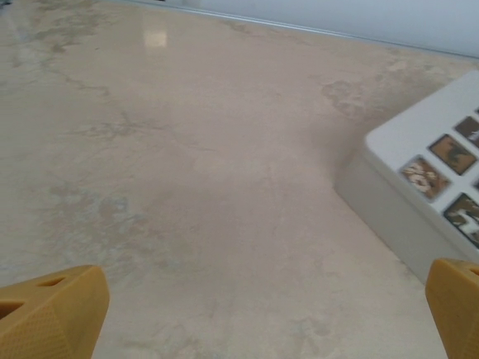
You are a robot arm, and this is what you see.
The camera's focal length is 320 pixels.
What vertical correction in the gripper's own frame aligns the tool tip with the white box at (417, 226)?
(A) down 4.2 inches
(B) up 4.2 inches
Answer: (A) down 4.2 inches
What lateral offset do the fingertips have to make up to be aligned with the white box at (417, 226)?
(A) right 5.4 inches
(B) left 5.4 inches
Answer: (A) right 5.4 inches
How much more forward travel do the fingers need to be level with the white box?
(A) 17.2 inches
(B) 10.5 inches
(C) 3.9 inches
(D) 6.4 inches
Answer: (D) 6.4 inches
